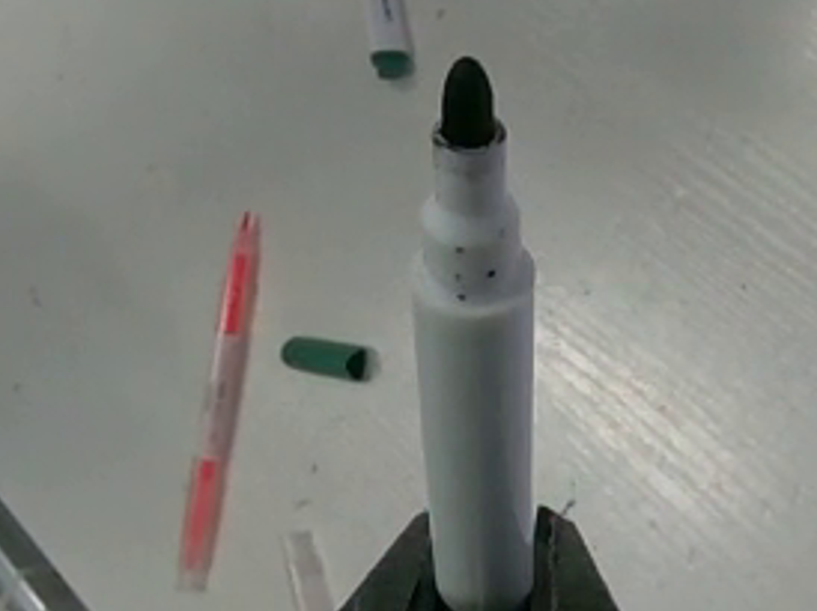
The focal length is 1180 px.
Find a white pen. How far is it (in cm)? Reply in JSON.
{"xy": [475, 266], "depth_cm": 9.5}
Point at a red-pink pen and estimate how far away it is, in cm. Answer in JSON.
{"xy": [245, 260], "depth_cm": 43.6}
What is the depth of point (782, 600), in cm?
34.4
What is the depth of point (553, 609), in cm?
10.9
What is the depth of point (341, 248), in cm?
41.9
